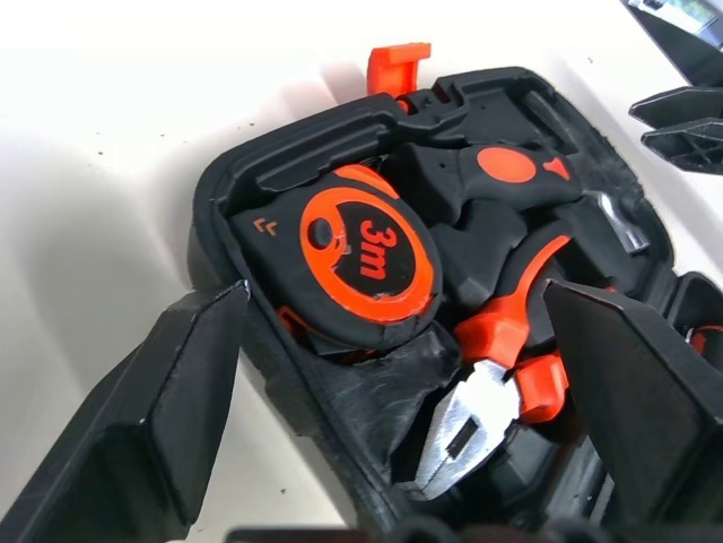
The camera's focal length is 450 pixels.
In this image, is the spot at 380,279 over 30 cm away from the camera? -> nope
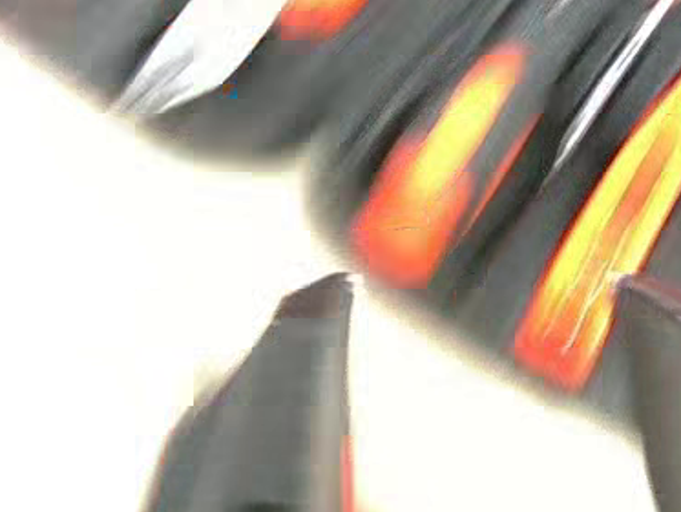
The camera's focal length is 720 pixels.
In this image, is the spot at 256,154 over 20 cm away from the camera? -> nope
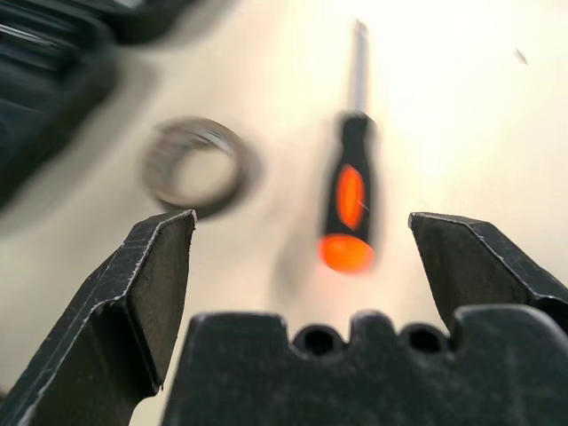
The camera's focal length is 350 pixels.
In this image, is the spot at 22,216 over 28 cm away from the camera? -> nope
